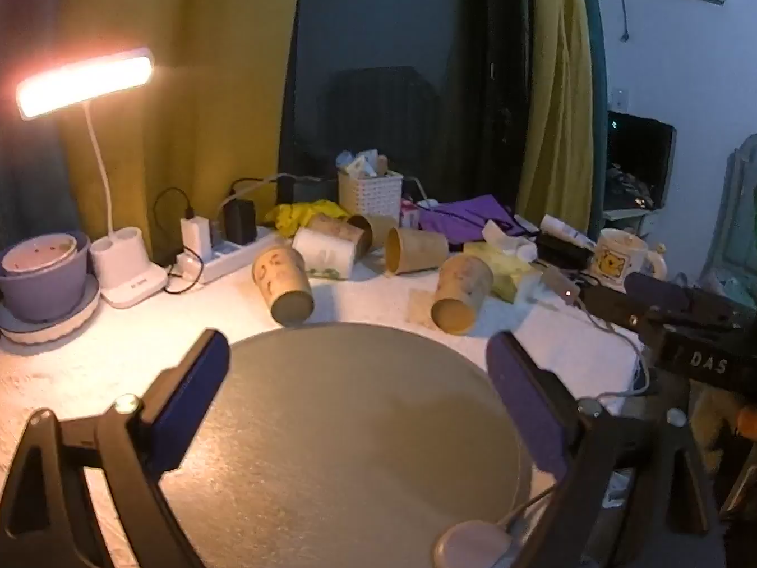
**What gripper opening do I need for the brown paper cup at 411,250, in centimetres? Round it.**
The brown paper cup at 411,250: about 6 centimetres.

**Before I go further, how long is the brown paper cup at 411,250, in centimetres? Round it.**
10 centimetres or so.

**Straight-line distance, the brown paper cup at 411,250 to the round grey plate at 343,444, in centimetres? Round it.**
approx 31 centimetres

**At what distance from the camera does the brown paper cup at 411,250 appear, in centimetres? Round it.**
About 50 centimetres from the camera.

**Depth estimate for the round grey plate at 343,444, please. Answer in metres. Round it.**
That's 0.24 metres.

